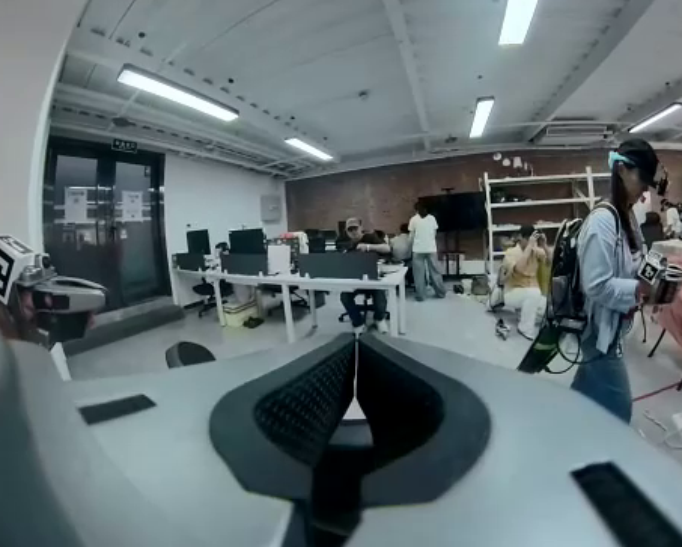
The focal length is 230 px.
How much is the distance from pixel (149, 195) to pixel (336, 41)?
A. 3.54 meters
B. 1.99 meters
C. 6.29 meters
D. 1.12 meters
A
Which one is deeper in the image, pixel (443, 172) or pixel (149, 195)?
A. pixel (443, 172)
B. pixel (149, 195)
A
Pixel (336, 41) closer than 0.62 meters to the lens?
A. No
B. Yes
A
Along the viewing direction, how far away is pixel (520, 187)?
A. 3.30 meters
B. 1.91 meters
A
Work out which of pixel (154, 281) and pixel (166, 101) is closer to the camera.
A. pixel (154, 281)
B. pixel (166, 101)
B
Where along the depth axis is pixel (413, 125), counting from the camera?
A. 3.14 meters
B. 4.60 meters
A
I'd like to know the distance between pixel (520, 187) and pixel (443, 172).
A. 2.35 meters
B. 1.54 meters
B
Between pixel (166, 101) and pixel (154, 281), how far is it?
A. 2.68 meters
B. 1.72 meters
A
